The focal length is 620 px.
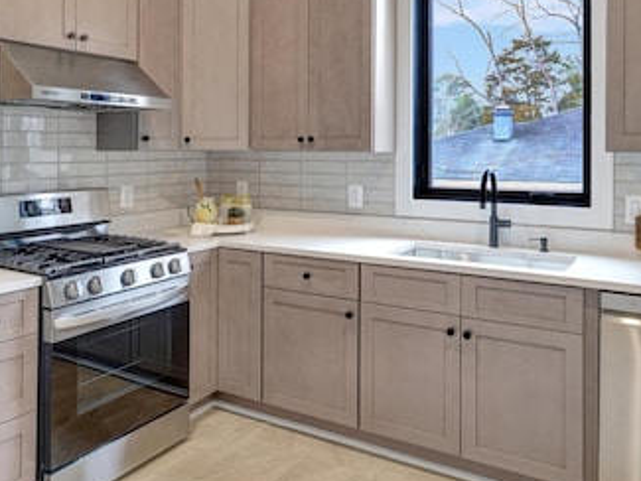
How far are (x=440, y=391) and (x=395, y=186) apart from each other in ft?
3.80

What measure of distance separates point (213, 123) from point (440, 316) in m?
1.63

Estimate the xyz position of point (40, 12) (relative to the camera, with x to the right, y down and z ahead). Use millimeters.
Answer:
(-1212, -985, 2564)

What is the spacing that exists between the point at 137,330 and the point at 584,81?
2.35m

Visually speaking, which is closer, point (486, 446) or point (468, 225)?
point (486, 446)

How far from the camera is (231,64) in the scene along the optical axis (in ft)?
11.2

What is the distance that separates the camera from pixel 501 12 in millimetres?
3135

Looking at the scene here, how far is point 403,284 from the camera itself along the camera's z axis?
279 cm

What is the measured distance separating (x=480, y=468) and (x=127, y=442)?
1495mm

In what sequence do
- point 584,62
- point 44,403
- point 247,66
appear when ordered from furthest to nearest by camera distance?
point 247,66, point 584,62, point 44,403

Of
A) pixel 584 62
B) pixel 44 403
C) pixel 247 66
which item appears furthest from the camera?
pixel 247 66

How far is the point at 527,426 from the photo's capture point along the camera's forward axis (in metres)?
2.58

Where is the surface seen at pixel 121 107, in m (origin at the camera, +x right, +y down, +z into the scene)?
(-0.96, -0.65, 2.93)

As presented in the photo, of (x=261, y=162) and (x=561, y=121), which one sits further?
(x=261, y=162)

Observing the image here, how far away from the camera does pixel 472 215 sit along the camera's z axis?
323 centimetres

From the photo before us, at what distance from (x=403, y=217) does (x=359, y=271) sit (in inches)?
25.3

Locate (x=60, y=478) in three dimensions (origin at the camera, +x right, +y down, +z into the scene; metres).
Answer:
(-0.98, 0.88, 2.43)

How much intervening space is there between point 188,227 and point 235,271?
26.6 inches

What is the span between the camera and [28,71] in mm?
2420

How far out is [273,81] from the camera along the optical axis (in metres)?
3.40

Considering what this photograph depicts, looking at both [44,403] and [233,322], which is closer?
[44,403]

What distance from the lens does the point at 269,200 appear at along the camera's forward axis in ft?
12.6

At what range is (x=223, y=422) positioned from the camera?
3290mm
